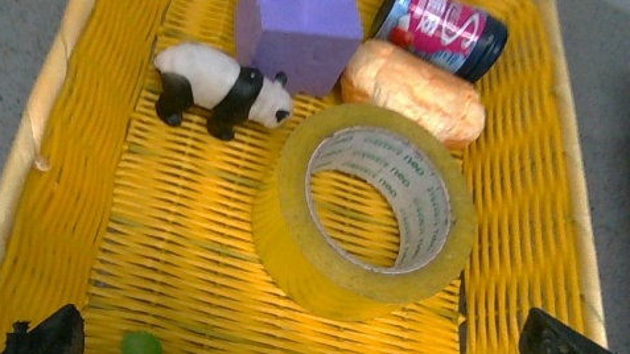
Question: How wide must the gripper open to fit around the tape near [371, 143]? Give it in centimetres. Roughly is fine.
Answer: 12 centimetres.

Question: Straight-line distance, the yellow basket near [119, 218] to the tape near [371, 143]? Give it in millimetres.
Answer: 142 millimetres.

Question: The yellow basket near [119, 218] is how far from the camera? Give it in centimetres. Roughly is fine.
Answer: 27 centimetres.

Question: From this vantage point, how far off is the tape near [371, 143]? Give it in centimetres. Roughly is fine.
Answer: 29 centimetres.

